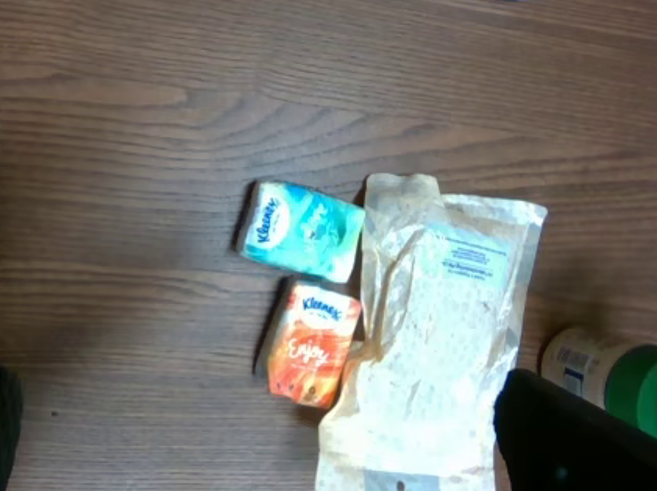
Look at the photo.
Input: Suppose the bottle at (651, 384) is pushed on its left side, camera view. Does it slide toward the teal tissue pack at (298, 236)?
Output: No.
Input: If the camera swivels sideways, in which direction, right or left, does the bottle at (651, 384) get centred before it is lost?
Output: Right.
